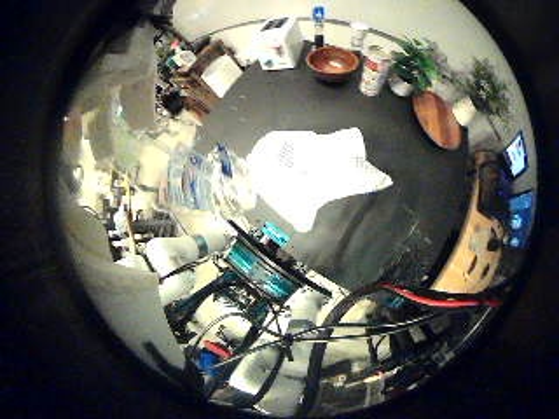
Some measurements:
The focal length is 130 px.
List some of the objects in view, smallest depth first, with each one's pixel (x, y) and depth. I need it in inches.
white cloth: [296, 173]; 14.3 in
brown wooden bowl: [329, 63]; 16.6 in

